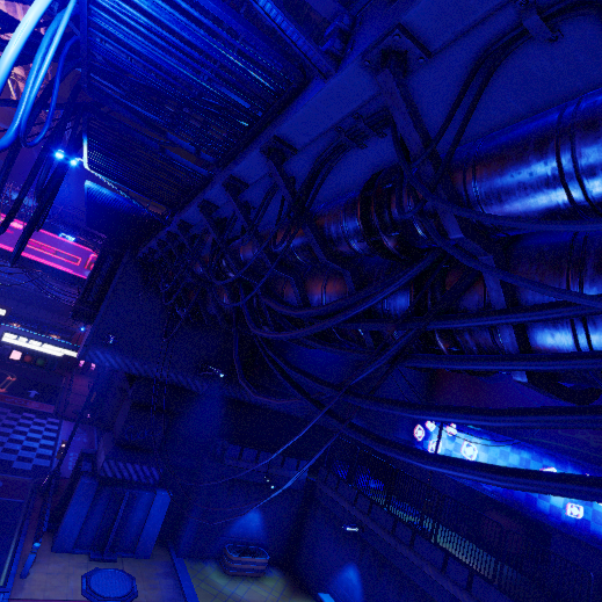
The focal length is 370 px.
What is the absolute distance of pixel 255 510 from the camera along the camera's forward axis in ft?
64.8

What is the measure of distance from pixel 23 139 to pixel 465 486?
2506 cm

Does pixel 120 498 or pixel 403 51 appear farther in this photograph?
pixel 120 498

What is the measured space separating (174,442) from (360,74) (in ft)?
65.7

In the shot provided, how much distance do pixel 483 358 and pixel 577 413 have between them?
1063mm

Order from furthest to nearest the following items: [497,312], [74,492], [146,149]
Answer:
[74,492], [146,149], [497,312]

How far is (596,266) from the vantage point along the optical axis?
2.91 meters

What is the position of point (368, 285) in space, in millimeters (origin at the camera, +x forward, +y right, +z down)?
(4781, 854, -208)

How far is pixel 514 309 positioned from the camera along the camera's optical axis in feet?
10.6

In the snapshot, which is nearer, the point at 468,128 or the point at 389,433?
the point at 468,128

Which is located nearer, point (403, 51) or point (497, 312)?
point (403, 51)

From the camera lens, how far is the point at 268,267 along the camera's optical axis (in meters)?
6.10

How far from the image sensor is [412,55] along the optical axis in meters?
2.65

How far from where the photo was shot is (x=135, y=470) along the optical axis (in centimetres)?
1710

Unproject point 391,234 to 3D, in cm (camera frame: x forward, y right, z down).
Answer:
(374, 91, -68)

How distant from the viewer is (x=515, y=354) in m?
3.32

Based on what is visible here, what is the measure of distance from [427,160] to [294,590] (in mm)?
21594

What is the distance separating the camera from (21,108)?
3440 millimetres

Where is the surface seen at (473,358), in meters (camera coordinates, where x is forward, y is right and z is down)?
(3.59, 1.61, 0.53)

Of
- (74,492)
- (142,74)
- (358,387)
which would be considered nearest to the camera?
(142,74)

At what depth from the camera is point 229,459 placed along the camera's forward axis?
1899cm

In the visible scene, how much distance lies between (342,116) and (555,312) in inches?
99.7

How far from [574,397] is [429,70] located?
131 inches
